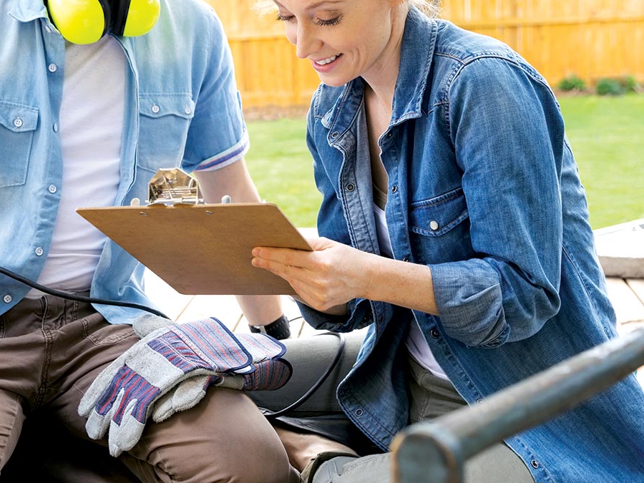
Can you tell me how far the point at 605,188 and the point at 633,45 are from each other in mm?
5998

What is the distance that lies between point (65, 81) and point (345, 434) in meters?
0.90

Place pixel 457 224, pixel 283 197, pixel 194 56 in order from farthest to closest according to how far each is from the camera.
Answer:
pixel 283 197
pixel 194 56
pixel 457 224

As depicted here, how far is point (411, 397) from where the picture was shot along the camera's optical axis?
6.26ft

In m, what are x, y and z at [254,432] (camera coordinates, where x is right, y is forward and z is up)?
(-0.12, 1.82, -0.34)

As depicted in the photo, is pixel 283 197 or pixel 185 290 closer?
pixel 185 290

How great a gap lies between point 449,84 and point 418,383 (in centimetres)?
57

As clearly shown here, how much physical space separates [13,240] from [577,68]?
1082cm

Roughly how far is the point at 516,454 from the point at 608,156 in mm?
6315

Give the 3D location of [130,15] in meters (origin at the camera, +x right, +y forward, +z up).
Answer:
(-0.38, 1.96, 0.45)

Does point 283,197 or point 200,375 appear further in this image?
point 283,197

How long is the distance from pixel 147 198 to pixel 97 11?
1.27 ft

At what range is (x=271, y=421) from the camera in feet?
6.91

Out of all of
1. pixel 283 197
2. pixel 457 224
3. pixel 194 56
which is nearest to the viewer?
pixel 457 224

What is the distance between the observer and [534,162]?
5.21ft

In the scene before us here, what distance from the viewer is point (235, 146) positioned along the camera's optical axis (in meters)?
2.28

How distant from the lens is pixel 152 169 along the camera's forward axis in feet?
6.87

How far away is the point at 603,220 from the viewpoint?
577 centimetres

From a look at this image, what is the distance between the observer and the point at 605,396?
68.6 inches

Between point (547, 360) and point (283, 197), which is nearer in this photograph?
point (547, 360)

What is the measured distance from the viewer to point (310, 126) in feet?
6.45

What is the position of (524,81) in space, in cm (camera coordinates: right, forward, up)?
(32, 162, 25)

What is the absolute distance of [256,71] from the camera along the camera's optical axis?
1139 centimetres
